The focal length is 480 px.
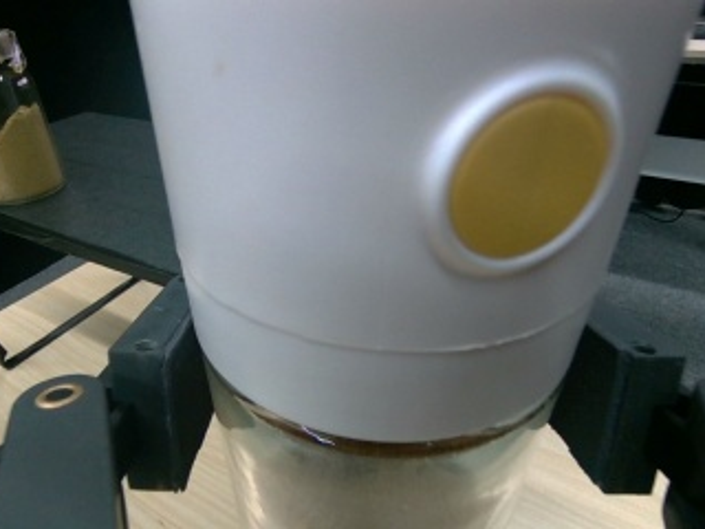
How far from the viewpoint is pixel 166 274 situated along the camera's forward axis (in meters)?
0.247

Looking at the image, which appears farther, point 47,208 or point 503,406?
point 47,208

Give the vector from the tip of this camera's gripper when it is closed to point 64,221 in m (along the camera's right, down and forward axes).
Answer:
(-0.188, -0.034, 0.185)

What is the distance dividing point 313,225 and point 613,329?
5.6 cm

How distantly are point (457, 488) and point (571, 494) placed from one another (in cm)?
34.6

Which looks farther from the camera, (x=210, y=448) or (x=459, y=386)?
(x=210, y=448)

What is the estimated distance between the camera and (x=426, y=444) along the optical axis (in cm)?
6.5

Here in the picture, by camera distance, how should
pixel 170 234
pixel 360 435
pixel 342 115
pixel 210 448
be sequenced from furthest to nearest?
pixel 210 448 > pixel 170 234 > pixel 360 435 > pixel 342 115

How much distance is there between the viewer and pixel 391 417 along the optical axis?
61 mm

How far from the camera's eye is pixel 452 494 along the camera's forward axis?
73mm

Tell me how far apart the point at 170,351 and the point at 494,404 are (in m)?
0.046

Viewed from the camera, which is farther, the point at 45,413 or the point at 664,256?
the point at 664,256

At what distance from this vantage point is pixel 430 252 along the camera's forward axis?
49 millimetres

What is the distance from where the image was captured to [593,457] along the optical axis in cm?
7.9

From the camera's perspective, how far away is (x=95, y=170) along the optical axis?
369 millimetres

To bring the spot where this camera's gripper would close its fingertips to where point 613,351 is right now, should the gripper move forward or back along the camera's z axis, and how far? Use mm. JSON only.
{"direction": "back", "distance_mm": 39}

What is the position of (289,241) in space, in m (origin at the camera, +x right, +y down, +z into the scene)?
(-0.007, -0.002, 0.050)

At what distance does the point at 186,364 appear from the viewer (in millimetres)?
74

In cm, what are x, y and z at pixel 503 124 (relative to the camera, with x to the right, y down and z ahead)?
(1.3, -1.2, 4.3)

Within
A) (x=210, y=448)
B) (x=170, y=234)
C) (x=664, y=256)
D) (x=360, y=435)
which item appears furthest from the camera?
(x=664, y=256)

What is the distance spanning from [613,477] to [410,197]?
2.46 inches

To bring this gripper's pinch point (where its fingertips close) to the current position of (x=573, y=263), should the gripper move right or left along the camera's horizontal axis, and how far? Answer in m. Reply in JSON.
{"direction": "right", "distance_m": 0.023}

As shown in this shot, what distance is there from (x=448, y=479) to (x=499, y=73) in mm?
56

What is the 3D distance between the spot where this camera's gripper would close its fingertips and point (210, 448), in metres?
0.336

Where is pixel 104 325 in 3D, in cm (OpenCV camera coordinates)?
(-26.3, 6.4, 49.4)

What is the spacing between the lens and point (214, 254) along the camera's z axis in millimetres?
57

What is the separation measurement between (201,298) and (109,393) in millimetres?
21
